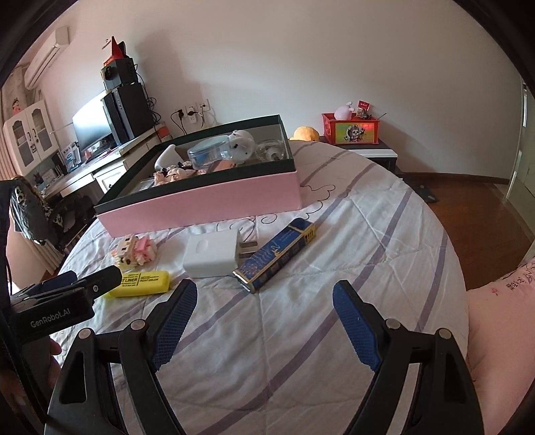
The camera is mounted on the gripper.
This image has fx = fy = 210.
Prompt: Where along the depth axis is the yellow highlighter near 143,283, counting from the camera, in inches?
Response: 6.3

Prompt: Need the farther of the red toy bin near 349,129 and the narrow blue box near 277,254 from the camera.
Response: red toy bin

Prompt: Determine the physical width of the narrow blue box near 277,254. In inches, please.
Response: 0.9

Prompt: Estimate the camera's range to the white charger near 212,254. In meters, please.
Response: 0.163

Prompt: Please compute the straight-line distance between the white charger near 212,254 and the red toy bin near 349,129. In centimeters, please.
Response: 115.8

